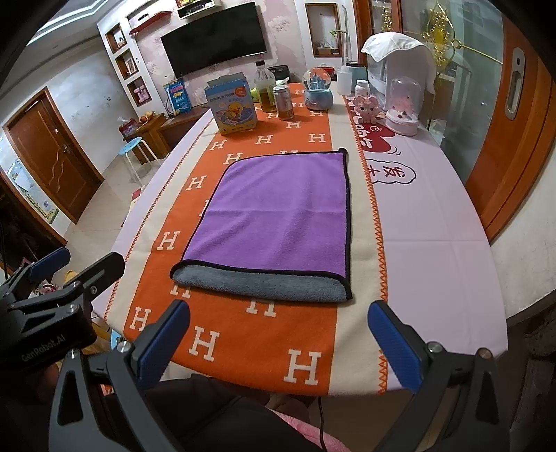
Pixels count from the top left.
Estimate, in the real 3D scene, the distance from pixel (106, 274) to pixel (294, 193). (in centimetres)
35.2 cm
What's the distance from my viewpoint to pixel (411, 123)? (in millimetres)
452 mm
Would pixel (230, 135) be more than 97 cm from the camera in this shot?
no
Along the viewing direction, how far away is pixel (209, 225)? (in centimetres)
39.9 cm
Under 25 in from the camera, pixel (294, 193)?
yes
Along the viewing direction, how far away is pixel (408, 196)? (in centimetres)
36.5 cm
